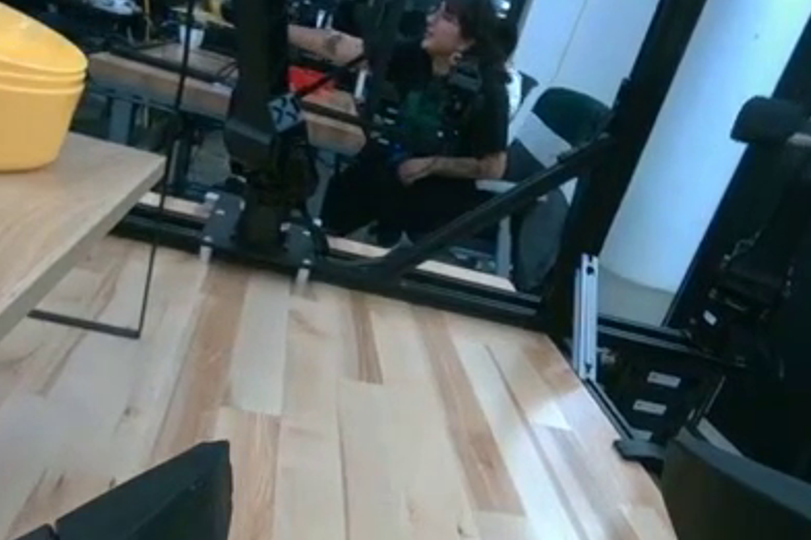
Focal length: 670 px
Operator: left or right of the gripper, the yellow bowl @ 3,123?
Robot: left
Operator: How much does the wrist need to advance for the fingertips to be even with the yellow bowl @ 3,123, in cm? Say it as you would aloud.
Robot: twenty-six centimetres
